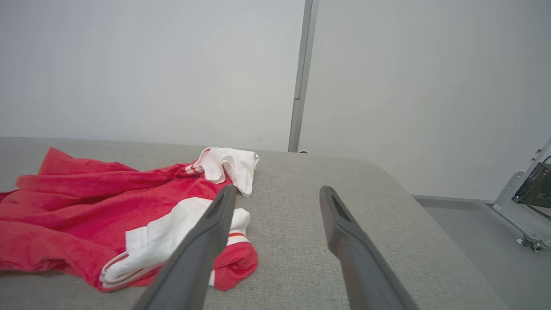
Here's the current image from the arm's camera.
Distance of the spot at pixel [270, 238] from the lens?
~26.4 centimeters
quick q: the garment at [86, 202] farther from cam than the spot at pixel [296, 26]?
nope
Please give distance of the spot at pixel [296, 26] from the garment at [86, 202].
~58.3 centimeters
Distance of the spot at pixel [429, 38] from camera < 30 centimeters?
nope
